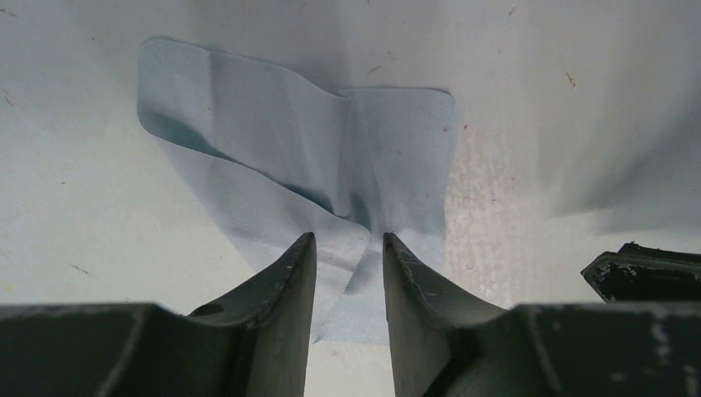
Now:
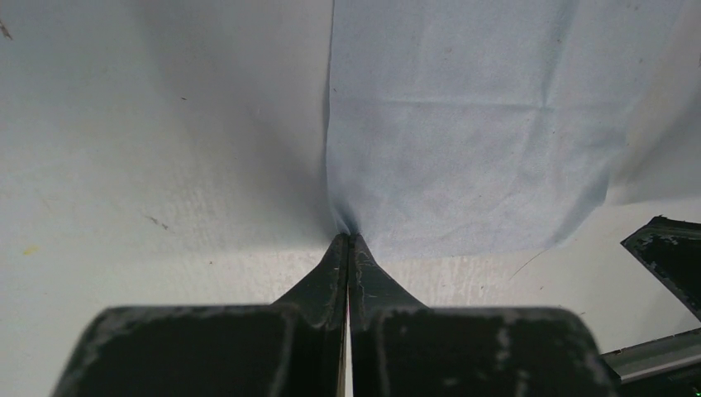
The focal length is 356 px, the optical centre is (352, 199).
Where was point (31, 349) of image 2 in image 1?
hidden
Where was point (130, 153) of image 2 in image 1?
[44, 222]
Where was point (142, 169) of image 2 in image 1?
[56, 233]
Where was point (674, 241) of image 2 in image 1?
moved
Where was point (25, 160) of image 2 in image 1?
out of view
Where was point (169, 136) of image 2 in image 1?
[64, 209]
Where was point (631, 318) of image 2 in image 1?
hidden
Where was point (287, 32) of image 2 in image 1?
[113, 128]
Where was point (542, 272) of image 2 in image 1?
hidden
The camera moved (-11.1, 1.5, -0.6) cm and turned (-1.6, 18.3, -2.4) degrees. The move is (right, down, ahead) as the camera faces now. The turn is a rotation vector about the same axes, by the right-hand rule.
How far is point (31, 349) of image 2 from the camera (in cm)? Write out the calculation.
In image 1: hidden, so can't triangulate
Depth by eye: about 14.3 cm
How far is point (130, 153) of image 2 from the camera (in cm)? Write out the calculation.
In image 1: (44, 222)
Lens distortion: small
Without the rotation = (44, 222) rotated by (1.6, -18.3, 2.4) degrees = (-245, 198)
Shift in x = -245 - 130 = -375 px
Pixels from centre = -245 - 352 = -597 px
Depth = (focal length * move right - pixels from centre * move ahead) / shift = (356 * (-11.1) - (-597) * (-0.6)) / (-375) = (-3951.6 - 358.2) / (-375) = -4309.8 / (-375) = 11.5 cm
